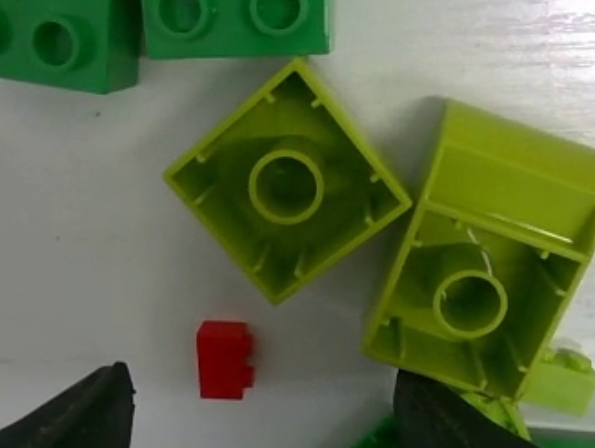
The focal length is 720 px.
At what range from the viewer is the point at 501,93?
13.8cm

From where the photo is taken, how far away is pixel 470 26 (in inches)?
5.33

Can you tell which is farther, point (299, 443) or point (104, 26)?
point (299, 443)

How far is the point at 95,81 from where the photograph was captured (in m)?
0.127

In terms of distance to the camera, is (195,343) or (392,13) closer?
(392,13)

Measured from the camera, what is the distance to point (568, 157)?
130 millimetres

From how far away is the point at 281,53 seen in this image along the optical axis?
0.396ft

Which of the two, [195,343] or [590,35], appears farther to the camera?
[195,343]

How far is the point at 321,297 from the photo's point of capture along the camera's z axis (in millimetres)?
152

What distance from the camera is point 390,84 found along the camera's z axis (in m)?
0.140

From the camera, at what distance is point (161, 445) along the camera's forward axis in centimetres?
16.7

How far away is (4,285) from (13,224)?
15mm

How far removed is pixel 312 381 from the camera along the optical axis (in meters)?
0.158

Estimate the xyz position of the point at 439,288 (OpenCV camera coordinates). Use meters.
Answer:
(0.025, 0.012, 0.127)

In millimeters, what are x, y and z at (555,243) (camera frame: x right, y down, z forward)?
(44, 3, 122)

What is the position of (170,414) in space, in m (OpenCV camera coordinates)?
(-0.030, 0.045, 0.164)

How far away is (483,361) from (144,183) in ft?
0.253

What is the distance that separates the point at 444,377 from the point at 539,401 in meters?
0.031

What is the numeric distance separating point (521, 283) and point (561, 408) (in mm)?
33

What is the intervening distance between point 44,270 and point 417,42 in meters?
0.093

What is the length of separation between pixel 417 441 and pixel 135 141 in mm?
81
